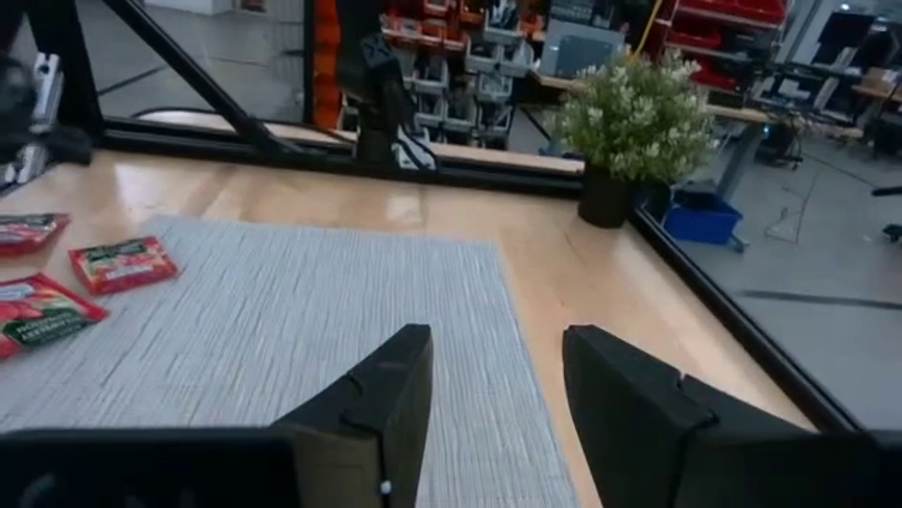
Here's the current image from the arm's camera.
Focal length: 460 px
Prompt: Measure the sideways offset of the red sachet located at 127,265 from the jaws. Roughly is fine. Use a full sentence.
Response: The lateral move that lines the hand up with the red sachet located at 127,265 is 28 centimetres left.

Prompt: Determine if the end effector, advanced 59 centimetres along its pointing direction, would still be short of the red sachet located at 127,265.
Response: nope

